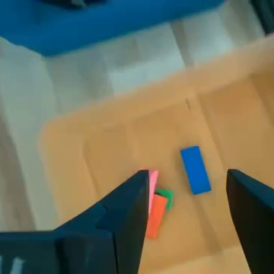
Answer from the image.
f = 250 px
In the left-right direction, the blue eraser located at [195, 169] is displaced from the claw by 1.8 cm to the right.
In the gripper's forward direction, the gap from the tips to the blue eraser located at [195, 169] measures 13.4 cm.
